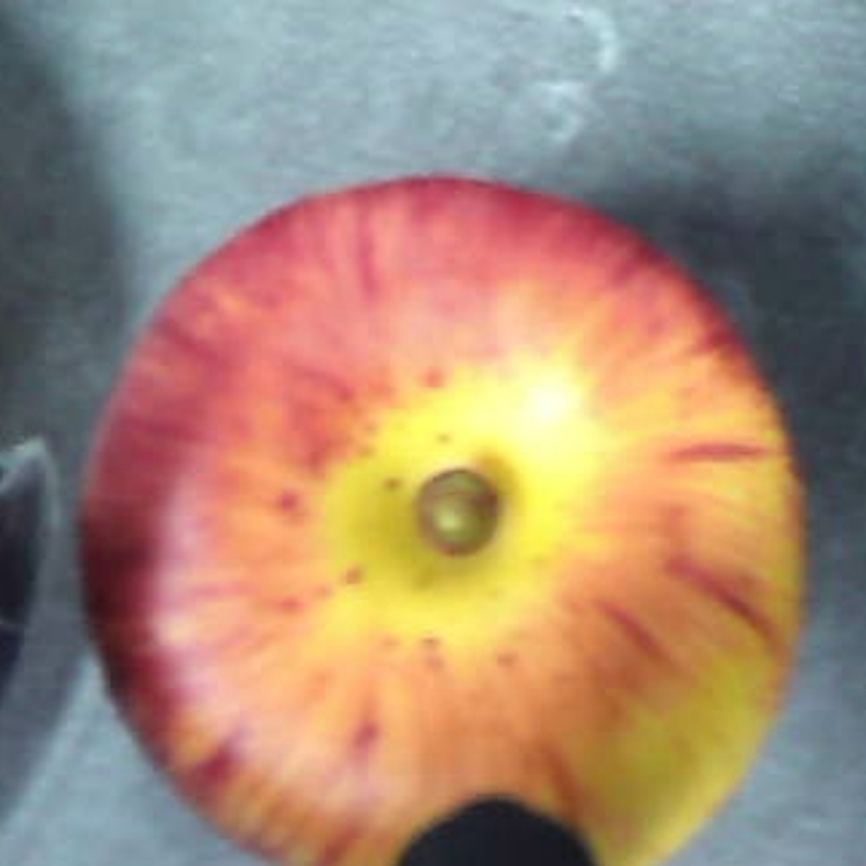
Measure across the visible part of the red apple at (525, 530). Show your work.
True span: about 6.2 cm
Edge pixels: (85, 559), (797, 513)
Apparent span = sqrt((797 - 85)^2 + (559 - 513)^2) = 713 px
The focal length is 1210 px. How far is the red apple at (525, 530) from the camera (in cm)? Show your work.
Depth = focal length * true span / apparent span = 1210 * 6.2 / 713 = 10.5 cm
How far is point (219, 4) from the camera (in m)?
0.190
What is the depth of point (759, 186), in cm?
17.1
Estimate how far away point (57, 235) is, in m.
0.183
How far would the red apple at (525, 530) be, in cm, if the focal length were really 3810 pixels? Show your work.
Depth = focal length * true span / apparent span = 3810 * 6.2 / 713 = 33.1 cm
